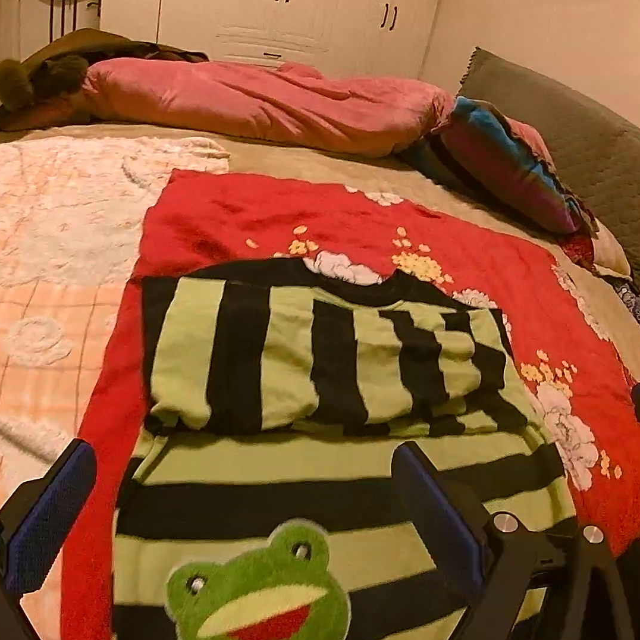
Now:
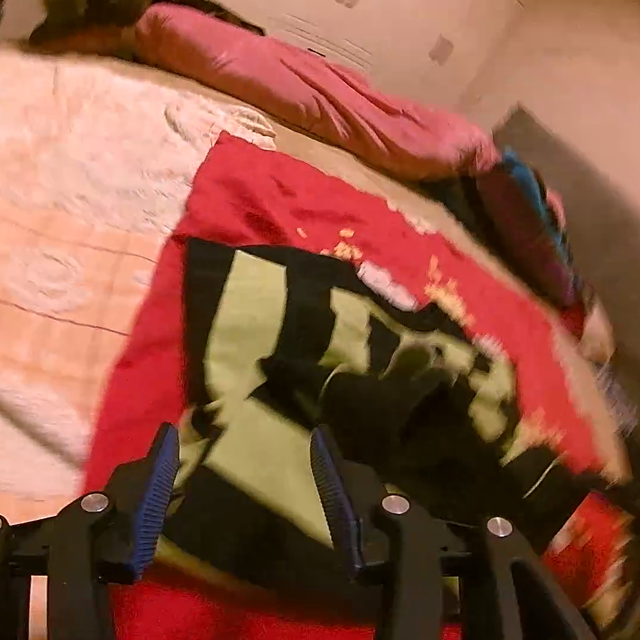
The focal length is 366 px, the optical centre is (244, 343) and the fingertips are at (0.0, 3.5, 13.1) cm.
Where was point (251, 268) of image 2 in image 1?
[189, 292]
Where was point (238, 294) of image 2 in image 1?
[177, 317]
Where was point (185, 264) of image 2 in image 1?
[141, 301]
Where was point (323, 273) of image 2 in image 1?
[266, 276]
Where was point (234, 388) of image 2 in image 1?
[177, 392]
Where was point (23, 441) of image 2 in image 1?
[32, 461]
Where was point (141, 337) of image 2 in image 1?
[111, 368]
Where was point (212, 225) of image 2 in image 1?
[163, 261]
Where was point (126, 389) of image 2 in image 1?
[103, 410]
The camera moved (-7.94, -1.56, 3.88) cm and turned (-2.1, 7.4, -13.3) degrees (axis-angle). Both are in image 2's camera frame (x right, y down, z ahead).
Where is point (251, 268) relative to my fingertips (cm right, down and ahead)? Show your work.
In image 1: (189, 292)
Lens distortion: small
Corrected for the turn = (189, 292) rotated by (2.1, -7.4, 13.3) degrees = (155, 260)
Shift in x = 155 − 251 = -96 px
Pixels from centre = 155 − 244 = -89 px
Depth = (focal length × move right − pixels from centre × move ahead) / shift = (366 × (-7.94) − (-89) × 3.88) / (-96) = (-2906.04 − (-345.32)) / (-96) = -2560.72 / (-96) = 26.7 cm
Right of the camera = (x − centre x) × depth / focal length = (251 − 244) × 26.7 / 366 = 0.5 cm
Down from the camera = (y − centre y) × depth / focal length = (268 − 343) × 26.7 / 366 = -5.5 cm
From the fingertips = (right, down, depth) − fingertips = (0.5, -5.5, 26.7) − (0.0, 3.5, 13.1) = (0.5, -9.0, 13.6) cm
Would closing now pinch that exact spot? no
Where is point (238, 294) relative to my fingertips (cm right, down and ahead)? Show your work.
In image 1: (177, 317)
Lens distortion: small
Corrected for the turn = (177, 317) rotated by (2.1, -7.4, 13.3) degrees = (136, 282)
Shift in x = 136 − 238 = -102 px
Pixels from centre = 136 − 244 = -108 px
Depth = (focal length × move right − pixels from centre × move ahead) / shift = (366 × (-7.94) − (-108) × 3.88) / (-102) = (-2906.04 − (-419.04)) / (-102) = -2487 / (-102) = 24.4 cm
Right of the camera = (x − centre x) × depth / focal length = (238 − 244) × 24.4 / 366 = -0.4 cm
Down from the camera = (y − centre y) × depth / focal length = (294 − 343) × 24.4 / 366 = -3.3 cm
From the fingertips = (right, down, depth) − fingertips = (-0.4, -3.3, 24.4) − (0.0, 3.5, 13.1) = (-0.4, -6.8, 11.3) cm
Would closing now pinch that exact spot? no
